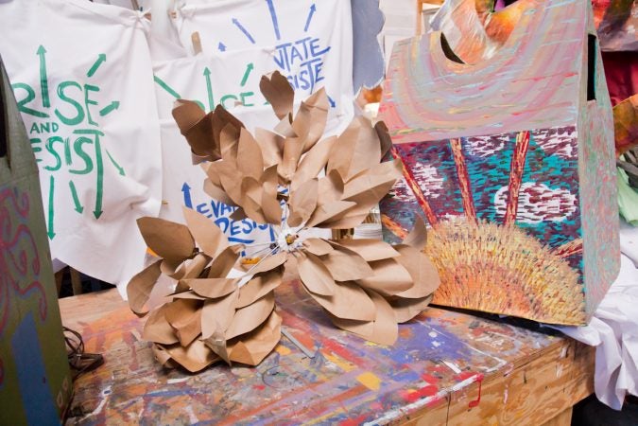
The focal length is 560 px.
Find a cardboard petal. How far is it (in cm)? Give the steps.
Pixel: (348, 302)
Opposite edges: (308, 292), (375, 309)
Size in pixels = sqrt((375 - 308)**2 + (309 - 292)**2) = 69 px
Real size ~ 15.3 cm
Depth = focal length * real size / size in pixels = 560 * 15.3 / 69 = 124.2 cm
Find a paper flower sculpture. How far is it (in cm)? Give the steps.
Pixel: (289, 206)
Opposite edges: (145, 328), (394, 161)
Size in pixels = sqrt((394 - 145)**2 + (328 - 161)**2) = 300 px
Real size ~ 67.0 cm
Depth = focal length * real size / size in pixels = 560 * 67.0 / 300 = 125.1 cm
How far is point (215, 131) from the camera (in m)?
1.270
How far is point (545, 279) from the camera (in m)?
1.213
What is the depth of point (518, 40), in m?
1.288
